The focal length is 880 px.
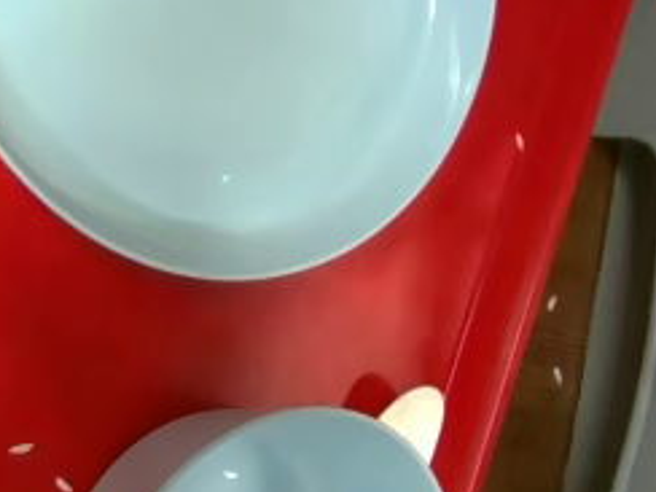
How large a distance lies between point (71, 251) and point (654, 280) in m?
0.221

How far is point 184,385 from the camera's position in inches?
10.06

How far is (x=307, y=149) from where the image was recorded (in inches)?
10.90

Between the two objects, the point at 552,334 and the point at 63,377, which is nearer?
the point at 63,377

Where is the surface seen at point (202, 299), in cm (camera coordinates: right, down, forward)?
(-3.7, 1.6, 25.8)

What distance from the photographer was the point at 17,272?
22.1cm

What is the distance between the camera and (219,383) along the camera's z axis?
263mm

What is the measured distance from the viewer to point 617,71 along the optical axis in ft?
1.208

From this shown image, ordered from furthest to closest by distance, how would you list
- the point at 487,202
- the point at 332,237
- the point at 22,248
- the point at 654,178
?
the point at 654,178 > the point at 487,202 > the point at 332,237 > the point at 22,248

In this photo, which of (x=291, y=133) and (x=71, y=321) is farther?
(x=291, y=133)

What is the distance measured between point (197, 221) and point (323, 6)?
80 mm

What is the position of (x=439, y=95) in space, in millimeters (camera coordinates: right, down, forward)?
(33, -47, 292)

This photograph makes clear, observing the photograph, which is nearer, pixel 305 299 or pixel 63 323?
pixel 63 323

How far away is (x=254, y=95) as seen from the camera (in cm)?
26.3

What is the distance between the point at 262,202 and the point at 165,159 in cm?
3.5

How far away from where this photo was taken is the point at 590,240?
1.224 feet

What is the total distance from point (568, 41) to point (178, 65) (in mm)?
164

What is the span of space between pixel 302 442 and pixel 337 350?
4.3 centimetres

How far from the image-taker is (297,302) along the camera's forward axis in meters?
0.280

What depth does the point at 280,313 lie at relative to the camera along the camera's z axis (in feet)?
0.908

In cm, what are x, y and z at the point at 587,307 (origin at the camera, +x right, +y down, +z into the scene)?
(9.8, 2.5, 37.5)

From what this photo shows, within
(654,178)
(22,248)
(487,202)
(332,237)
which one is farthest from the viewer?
(654,178)
